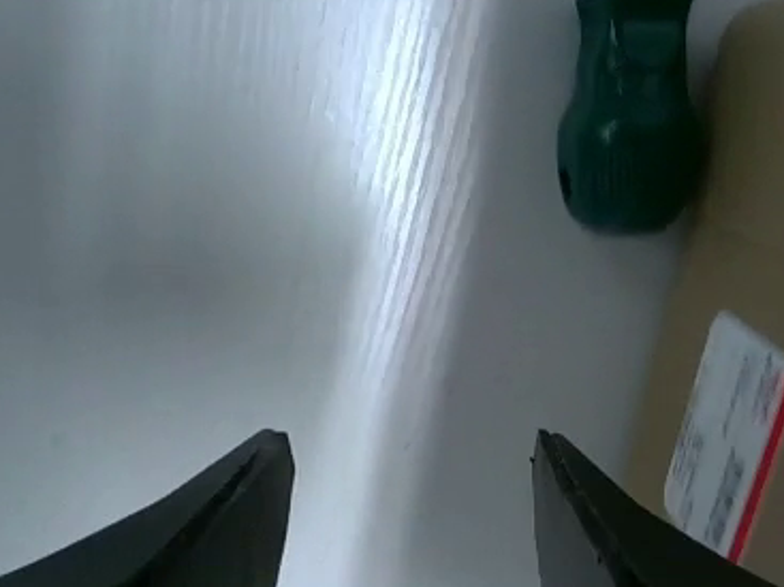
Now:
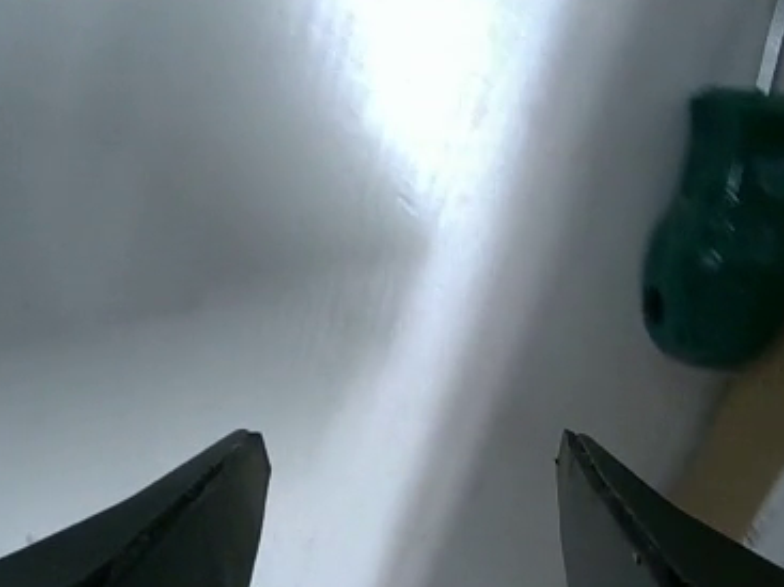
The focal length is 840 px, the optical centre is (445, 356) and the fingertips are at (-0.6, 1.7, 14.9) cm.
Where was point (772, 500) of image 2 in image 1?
[706, 356]
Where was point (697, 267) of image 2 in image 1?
[596, 142]
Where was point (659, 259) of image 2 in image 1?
[564, 144]
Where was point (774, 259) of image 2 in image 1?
[661, 121]
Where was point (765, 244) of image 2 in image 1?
[650, 108]
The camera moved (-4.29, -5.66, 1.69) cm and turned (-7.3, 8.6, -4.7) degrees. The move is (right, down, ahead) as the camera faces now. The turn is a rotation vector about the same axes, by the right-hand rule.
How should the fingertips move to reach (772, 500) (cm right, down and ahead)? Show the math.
In image 1: (706, 356)
Lens distortion: small
Without the rotation = (706, 356) rotated by (7.3, -8.6, 4.7) degrees = (578, 266)
Parallax in y = 266 - 500 = -234 px
Pixels from centre = 266 - 356 = -90 px
Depth = (focal length · move down - pixels from centre · move ahead) / parallax = (840 · (-5.66) - (-90) · 1.69) / (-234) = (-4754.4 - (-152.1)) / (-234) = -4602.3 / (-234) = 19.7 cm
Right of the camera = (x - centre x) · depth / focal length = (772 - 445) · 19.7 / 840 = 7.7 cm
Down from the camera = (y - centre y) · depth / focal length = (500 - 356) · 19.7 / 840 = 3.4 cm
Offset = (right, down, depth) - fingertips = (7.7, 3.4, 19.7) - (-0.6, 1.7, 14.9) = (8.3, 1.7, 4.8) cm
Would closing now pinch that exact spot? no
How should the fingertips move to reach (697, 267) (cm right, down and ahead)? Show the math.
In image 1: (596, 142)
Lens distortion: small
Without the rotation = (596, 142) rotated by (7.3, -8.6, 4.7) degrees = (494, 37)
Parallax in y = 37 - 267 = -230 px
Pixels from centre = 37 - 356 = -319 px
Depth = (focal length · move down - pixels from centre · move ahead) / parallax = (840 · (-5.66) - (-319) · 1.69) / (-230) = (-4754.4 - (-539.11)) / (-230) = -4215.29 / (-230) = 18.3 cm
Right of the camera = (x - centre x) · depth / focal length = (697 - 445) · 18.3 / 840 = 5.5 cm
Down from the camera = (y - centre y) · depth / focal length = (267 - 356) · 18.3 / 840 = -1.9 cm
Offset = (right, down, depth) - fingertips = (5.5, -1.9, 18.3) - (-0.6, 1.7, 14.9) = (6.1, -3.6, 3.4) cm
Would closing now pinch that exact spot? no
